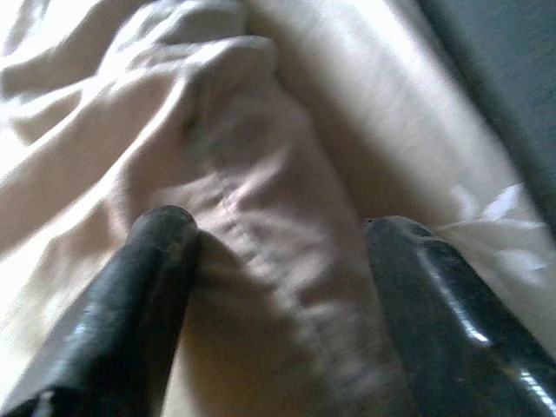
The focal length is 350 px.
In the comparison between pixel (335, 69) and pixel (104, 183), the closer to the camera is pixel (104, 183).
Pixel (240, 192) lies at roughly 11 cm from the camera.
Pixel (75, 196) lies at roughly 12 cm from the camera.
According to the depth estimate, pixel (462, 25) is 22 cm from the camera.
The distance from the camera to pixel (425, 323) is 7 cm.
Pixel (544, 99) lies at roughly 16 cm from the camera.
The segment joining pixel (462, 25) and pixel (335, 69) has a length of 9 cm.
